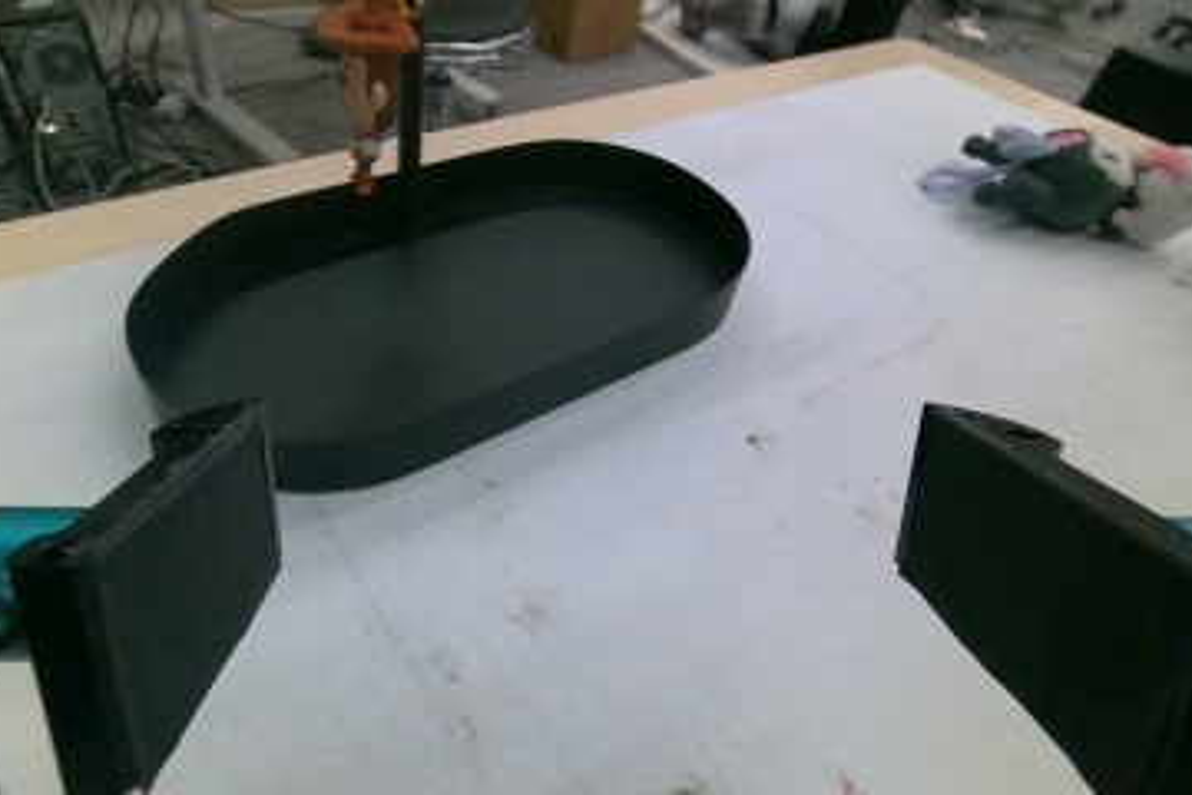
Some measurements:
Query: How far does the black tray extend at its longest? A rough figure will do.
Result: The real-world length of the black tray comes to approximately 11 inches.
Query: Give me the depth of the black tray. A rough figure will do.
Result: In this image, the depth of the black tray is roughly 13 inches.
